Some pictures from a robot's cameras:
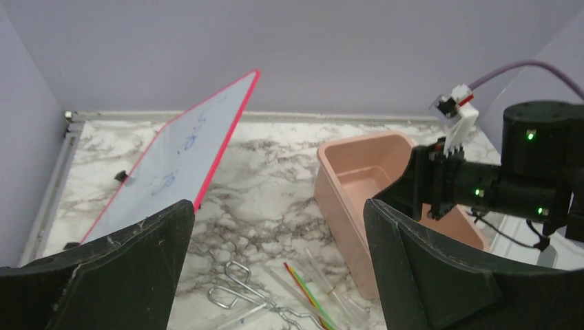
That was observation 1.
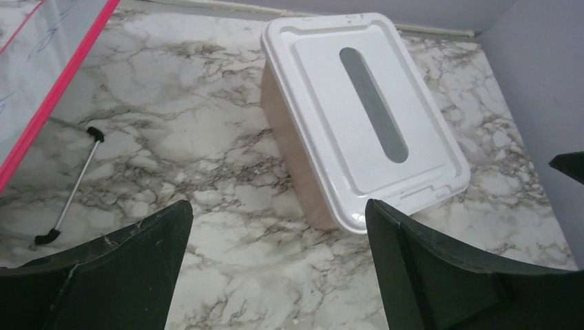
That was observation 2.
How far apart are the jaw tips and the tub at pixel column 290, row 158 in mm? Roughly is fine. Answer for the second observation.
I'd put it at 308mm.

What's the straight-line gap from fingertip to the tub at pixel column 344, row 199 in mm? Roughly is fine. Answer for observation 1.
Around 358mm, I'd say.

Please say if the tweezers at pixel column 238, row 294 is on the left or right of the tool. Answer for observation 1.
My answer: left.

